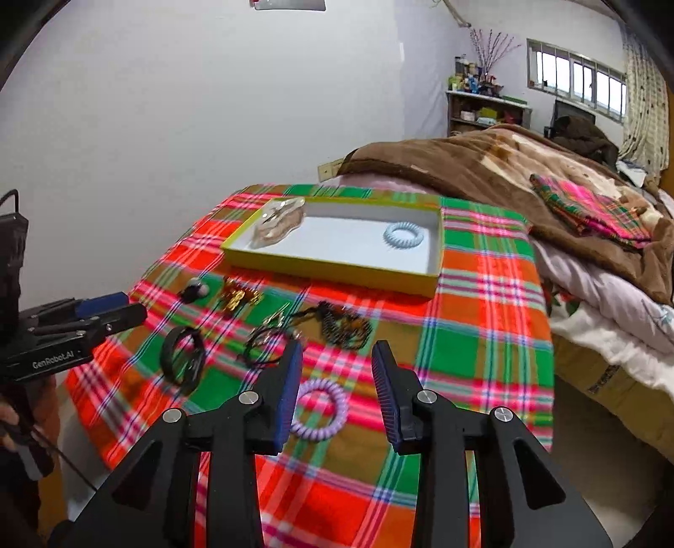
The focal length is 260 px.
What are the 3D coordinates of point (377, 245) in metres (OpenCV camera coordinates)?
(0.056, -0.051, 0.337)

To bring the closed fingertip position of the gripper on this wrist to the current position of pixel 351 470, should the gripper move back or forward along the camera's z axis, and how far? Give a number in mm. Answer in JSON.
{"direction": "forward", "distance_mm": 22}

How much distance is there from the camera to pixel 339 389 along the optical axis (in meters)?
0.198

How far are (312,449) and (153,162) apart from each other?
100.4cm

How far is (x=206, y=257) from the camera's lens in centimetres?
37.1

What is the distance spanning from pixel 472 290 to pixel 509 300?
0.046m

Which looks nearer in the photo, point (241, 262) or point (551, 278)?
point (241, 262)

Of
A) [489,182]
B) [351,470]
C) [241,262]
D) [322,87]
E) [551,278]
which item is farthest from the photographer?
[322,87]

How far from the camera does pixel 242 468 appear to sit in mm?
49

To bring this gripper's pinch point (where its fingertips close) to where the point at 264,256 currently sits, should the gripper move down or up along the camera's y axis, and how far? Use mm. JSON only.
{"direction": "up", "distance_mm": 69}

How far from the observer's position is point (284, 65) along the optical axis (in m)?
0.824

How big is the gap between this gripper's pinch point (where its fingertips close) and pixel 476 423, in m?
0.078

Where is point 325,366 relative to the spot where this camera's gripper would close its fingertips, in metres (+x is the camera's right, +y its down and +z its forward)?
(-0.009, 0.037, 0.091)

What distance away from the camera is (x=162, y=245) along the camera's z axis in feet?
2.848

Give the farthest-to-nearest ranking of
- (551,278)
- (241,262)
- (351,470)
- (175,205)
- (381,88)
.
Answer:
(381,88), (175,205), (551,278), (241,262), (351,470)

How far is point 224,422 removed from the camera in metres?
0.064

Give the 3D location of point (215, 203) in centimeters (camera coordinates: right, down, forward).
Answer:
(-49.4, -33.1, 96.4)

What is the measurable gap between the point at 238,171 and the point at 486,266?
3.311ft

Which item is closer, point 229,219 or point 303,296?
point 303,296

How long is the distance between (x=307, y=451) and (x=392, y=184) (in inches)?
19.96

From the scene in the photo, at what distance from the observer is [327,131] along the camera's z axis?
116.3 centimetres

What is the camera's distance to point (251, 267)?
32.9 cm

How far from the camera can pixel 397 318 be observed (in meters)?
0.248

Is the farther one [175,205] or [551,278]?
[175,205]

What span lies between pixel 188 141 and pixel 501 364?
3.551ft

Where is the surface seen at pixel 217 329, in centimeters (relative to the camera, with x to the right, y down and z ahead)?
(-13.1, 5.1, 26.6)

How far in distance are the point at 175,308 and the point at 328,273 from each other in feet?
0.692
